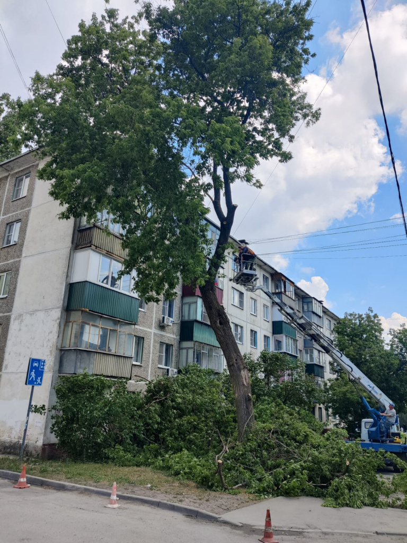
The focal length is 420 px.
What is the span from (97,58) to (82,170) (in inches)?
202

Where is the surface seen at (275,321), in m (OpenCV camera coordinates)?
(5.99, 4.10, 34.91)

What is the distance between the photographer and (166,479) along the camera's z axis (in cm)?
1065

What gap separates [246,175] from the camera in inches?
527

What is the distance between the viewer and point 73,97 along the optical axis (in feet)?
43.7

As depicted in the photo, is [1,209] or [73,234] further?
[1,209]

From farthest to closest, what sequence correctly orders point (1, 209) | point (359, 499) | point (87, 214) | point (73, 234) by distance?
point (1, 209) → point (73, 234) → point (87, 214) → point (359, 499)

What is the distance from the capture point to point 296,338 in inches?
1492

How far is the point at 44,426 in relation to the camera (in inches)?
620

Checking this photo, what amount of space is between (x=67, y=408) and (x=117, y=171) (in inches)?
298

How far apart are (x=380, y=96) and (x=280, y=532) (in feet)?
28.1

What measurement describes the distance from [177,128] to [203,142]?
0.87m

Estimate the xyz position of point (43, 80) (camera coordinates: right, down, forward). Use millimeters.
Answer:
(-5323, -6326, 14008)

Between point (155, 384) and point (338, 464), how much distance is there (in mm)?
7394

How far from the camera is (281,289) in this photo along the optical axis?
36.6 m

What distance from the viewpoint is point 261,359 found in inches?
806

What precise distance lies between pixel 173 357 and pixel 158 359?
1.31 m

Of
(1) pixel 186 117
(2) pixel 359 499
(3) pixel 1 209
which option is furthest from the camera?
(3) pixel 1 209

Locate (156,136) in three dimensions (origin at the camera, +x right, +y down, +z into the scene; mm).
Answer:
(-1319, -3794, 11867)

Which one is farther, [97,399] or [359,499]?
[97,399]

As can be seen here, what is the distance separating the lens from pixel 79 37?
1438 cm

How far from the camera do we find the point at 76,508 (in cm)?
787
